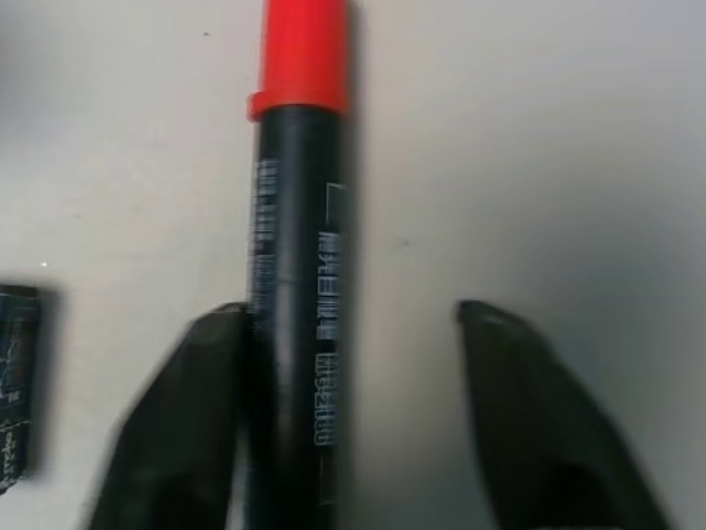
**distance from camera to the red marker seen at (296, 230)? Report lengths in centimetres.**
10.4 cm.

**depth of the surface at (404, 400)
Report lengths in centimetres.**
11.8 cm.

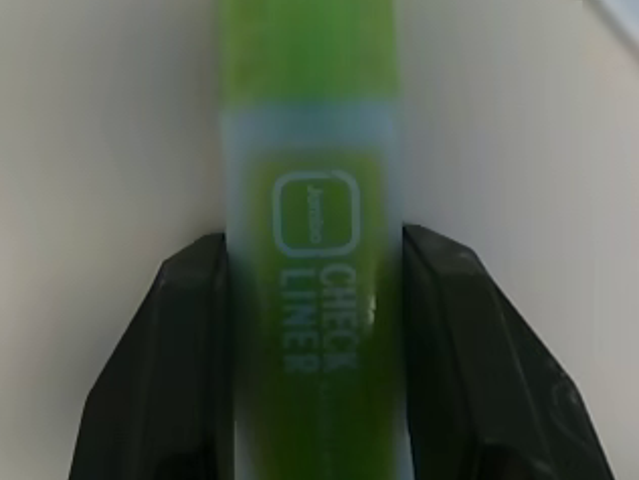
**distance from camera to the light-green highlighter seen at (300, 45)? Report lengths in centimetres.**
10.5 cm.

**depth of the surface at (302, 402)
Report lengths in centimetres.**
10.9 cm.

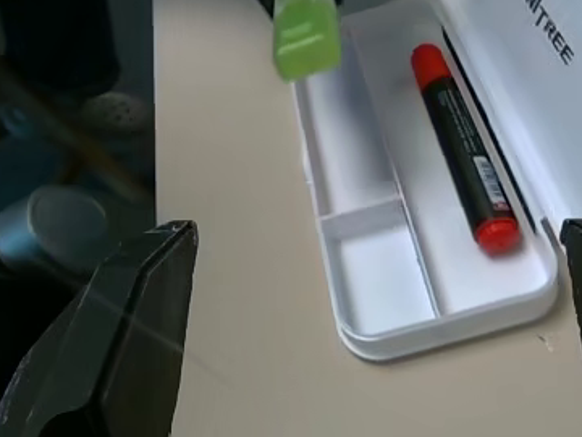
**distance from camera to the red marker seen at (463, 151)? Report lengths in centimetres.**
26.8 cm.

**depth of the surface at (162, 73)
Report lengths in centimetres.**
40.9 cm.

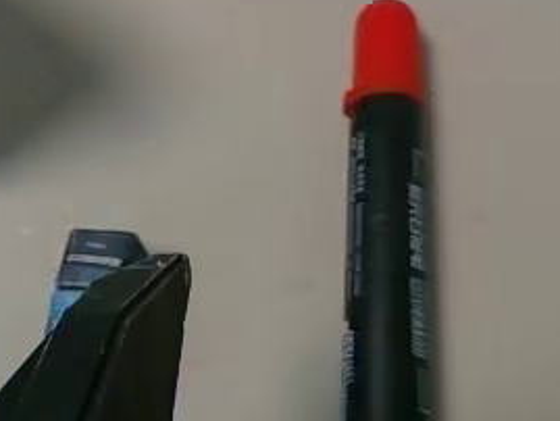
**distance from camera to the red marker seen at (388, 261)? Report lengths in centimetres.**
17.5 cm.

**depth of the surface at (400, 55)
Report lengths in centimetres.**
20.1 cm.

